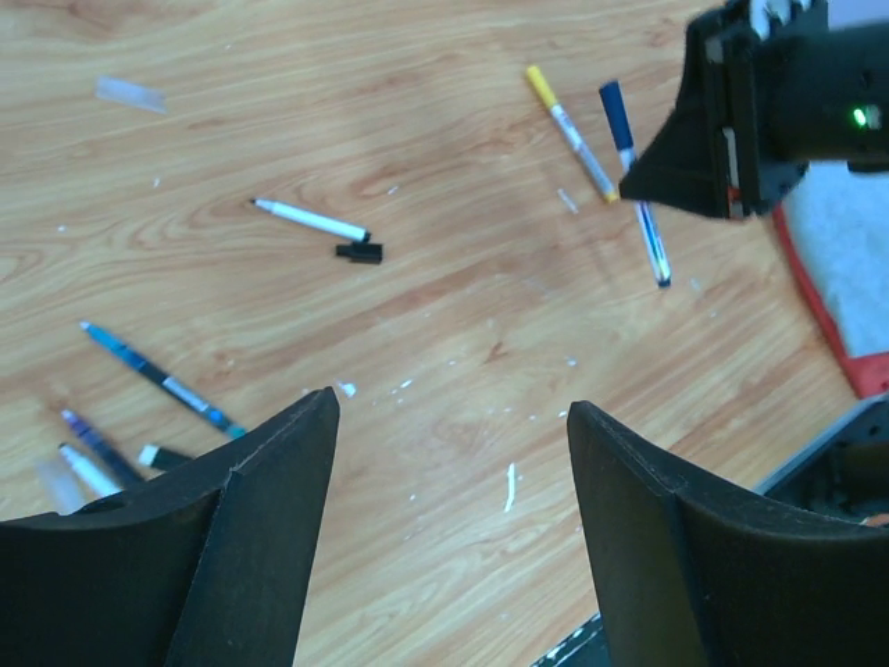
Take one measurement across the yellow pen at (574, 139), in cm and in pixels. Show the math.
Physical size ~ 14.3 cm
Endpoints: (529, 67), (614, 201)
Apparent size = sqrt((614 - 529)**2 + (201 - 67)**2) = 159 px
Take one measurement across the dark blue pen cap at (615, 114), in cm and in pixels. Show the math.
Physical size ~ 4.0 cm
Endpoints: (607, 83), (624, 148)
Apparent size = sqrt((624 - 607)**2 + (148 - 83)**2) = 67 px
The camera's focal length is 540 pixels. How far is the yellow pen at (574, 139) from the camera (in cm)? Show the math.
Distance = focal length * physical size / apparent size = 540 * 14.3 / 159 = 48.6 cm
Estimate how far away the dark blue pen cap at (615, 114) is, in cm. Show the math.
Distance = focal length * physical size / apparent size = 540 * 4.0 / 67 = 32.2 cm
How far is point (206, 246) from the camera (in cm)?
36.6
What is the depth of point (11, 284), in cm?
32.4
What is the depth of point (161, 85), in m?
0.383
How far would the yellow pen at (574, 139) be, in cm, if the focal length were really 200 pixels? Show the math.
Distance = focal length * physical size / apparent size = 200 * 14.3 / 159 = 18.0 cm
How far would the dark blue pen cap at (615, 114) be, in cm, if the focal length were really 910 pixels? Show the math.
Distance = focal length * physical size / apparent size = 910 * 4.0 / 67 = 54.3 cm
